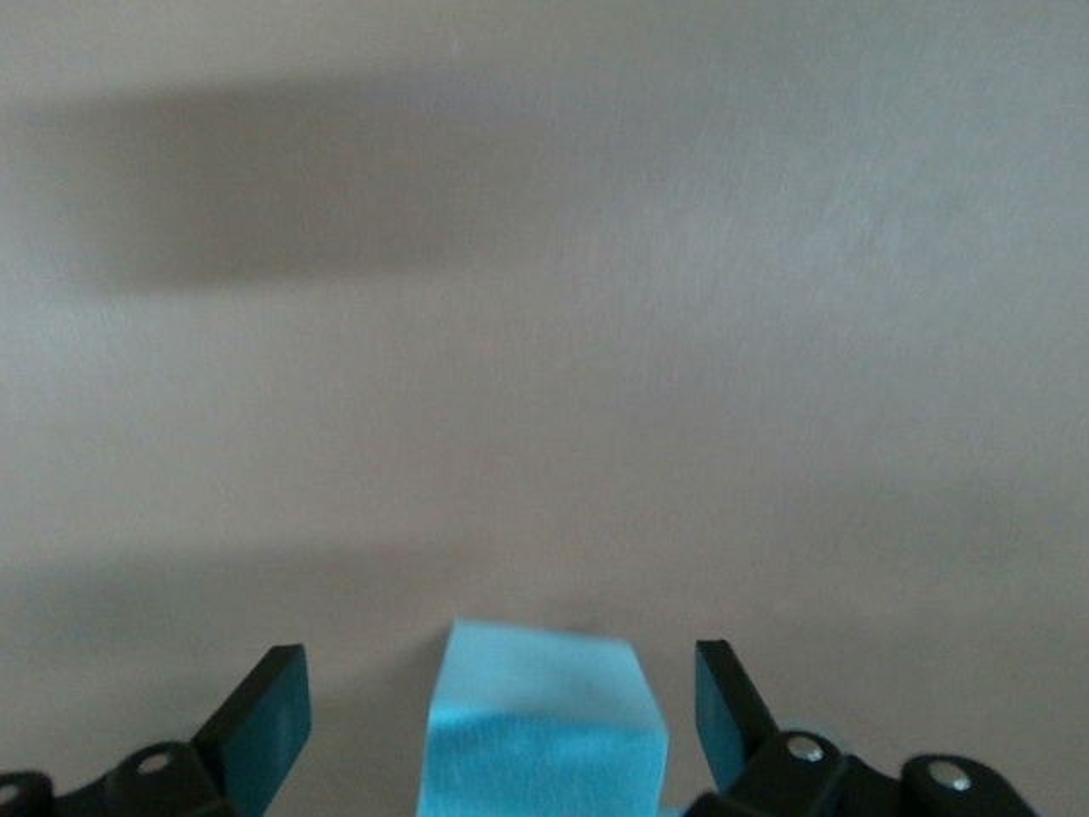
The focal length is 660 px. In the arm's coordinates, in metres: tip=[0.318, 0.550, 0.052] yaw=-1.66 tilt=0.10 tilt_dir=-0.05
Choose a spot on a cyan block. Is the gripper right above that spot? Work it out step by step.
Cyan block: pixel (545, 724)
Going straight down, the gripper lands at: (515, 588)
Error right in the picture ≈ 0.010 m
Error up in the picture ≈ -0.016 m
Picture right, in the arm's axes = (cos(yaw), sin(yaw)) = (cos(-1.66), sin(-1.66)) = (-0.089, -0.996)
Picture up, in the arm's axes = (-sin(yaw), cos(yaw)) = (0.996, -0.089)
Move = error right * picture right + error up * picture up = 0.010 * (-0.089, -0.996) + (-0.016) * (0.996, -0.089) = (-0.017, -0.009) m
New position = tip + move = (0.318, 0.550) + (-0.017, -0.009) = (0.301, 0.541) m
Distance to move = sqrt((-0.017)^2 + (-0.009)^2) = 0.019 m
Lined up (within 0.02 m)? 0.019 < 0.02, so yes
